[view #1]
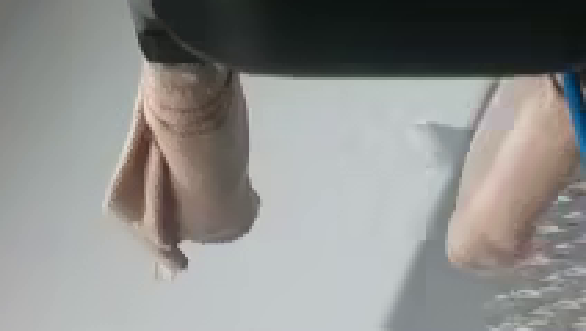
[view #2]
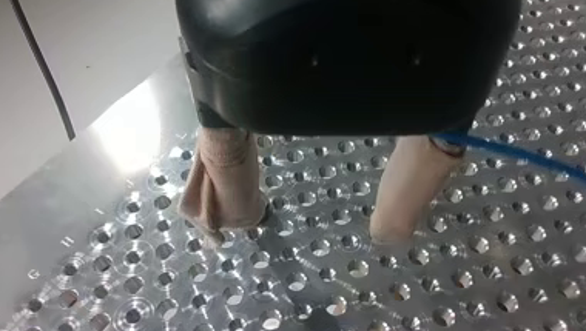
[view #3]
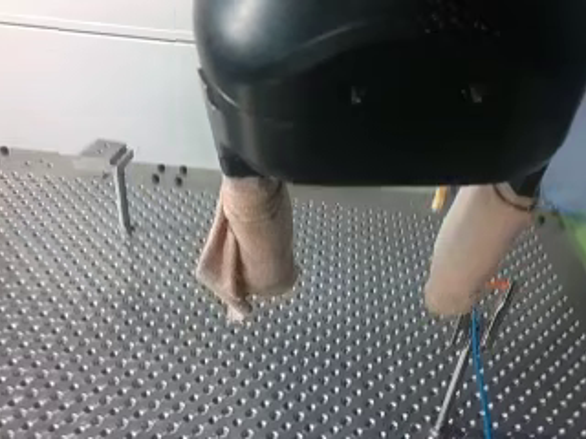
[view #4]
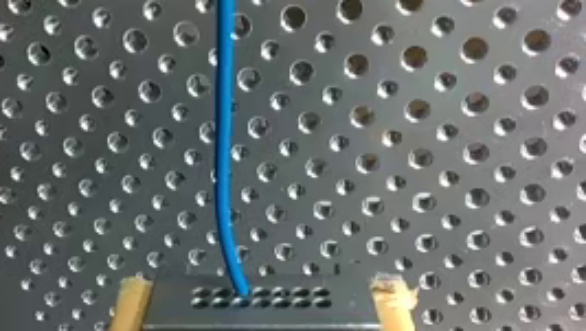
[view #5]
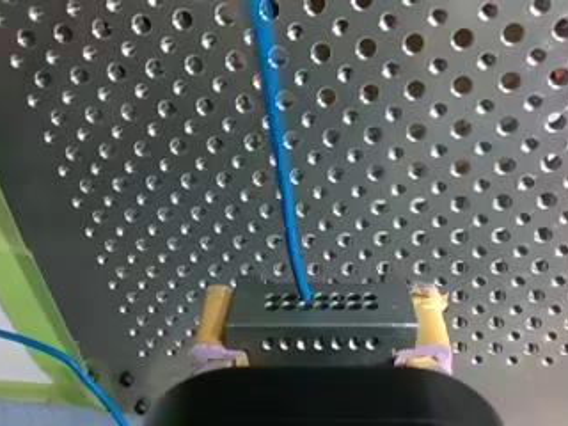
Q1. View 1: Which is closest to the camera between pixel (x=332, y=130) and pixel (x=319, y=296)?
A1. pixel (x=319, y=296)

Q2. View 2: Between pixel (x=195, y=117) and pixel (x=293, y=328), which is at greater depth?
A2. pixel (x=195, y=117)

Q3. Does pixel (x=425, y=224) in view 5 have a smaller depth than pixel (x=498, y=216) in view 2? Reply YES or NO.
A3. NO.

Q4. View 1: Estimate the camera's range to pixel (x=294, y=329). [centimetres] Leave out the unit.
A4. 45.5

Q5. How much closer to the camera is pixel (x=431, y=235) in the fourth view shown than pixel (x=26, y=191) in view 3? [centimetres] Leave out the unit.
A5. 44.3

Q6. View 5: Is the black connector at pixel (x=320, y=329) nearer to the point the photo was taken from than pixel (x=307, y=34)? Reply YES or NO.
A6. YES.

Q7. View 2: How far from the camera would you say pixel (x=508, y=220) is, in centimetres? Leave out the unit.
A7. 22.2

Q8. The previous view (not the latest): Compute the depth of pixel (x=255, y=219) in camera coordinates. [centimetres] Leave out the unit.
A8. 28.1

